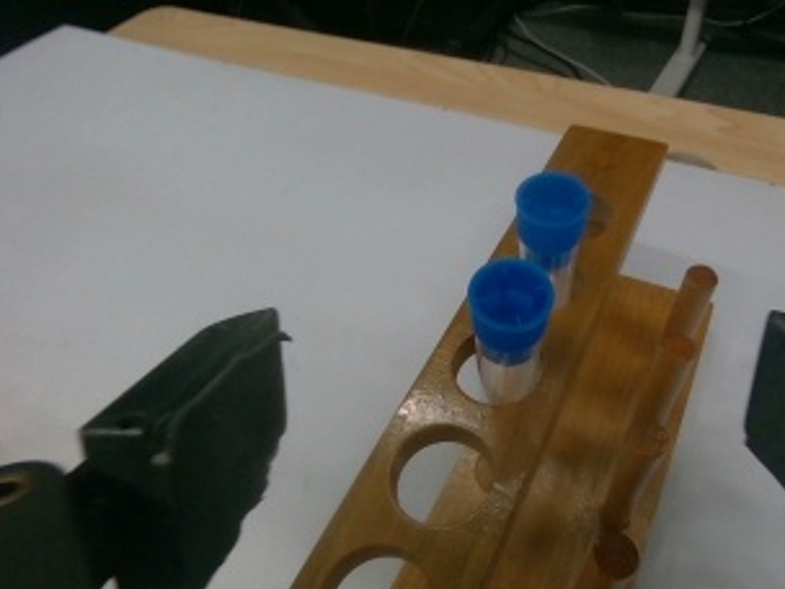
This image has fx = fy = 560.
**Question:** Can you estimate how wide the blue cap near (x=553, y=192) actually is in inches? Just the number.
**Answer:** 0.6

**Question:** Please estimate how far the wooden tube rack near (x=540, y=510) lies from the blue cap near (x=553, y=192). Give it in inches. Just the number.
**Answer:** 4.4

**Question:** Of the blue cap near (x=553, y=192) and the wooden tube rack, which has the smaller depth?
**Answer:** blue cap

